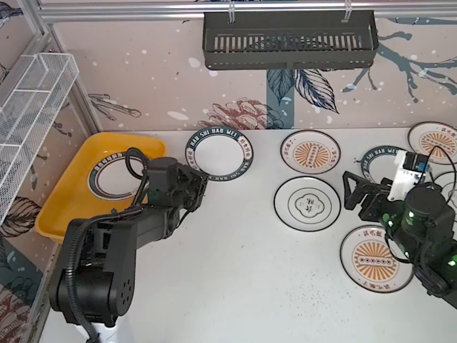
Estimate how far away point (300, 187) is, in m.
1.087
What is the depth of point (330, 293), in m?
0.901
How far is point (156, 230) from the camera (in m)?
0.702
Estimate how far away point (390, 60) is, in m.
1.087
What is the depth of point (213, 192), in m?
1.078
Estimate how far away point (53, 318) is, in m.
0.870
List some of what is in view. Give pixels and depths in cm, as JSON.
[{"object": "aluminium frame post", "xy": [60, 45], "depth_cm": 101.2}, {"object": "black hanging basket", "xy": [258, 43], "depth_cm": 107.2}]
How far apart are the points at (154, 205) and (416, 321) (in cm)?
61.8
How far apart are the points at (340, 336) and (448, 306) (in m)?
0.329
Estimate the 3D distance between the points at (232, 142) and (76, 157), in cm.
43.6
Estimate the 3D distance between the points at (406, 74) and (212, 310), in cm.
82.4
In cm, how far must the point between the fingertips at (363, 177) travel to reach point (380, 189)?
10.5
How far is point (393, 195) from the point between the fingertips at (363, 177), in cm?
10.7
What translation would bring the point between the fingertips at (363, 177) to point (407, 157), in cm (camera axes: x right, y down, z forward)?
4.7, -3.8, -10.9
